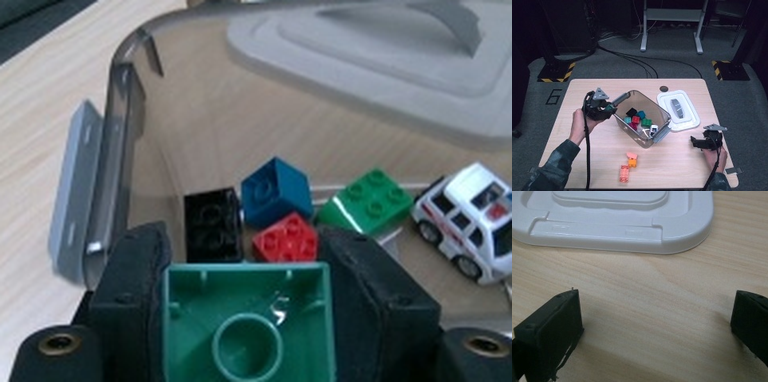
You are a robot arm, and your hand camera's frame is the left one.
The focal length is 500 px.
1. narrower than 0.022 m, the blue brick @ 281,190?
Nope
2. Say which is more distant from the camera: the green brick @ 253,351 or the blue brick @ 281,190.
The blue brick
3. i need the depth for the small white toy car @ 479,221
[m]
Around 0.258 m
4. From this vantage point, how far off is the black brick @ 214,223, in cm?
Around 29.2 cm
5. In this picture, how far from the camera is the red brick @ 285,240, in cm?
Around 28.5 cm
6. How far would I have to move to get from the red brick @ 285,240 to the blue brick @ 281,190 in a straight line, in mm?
Around 29 mm
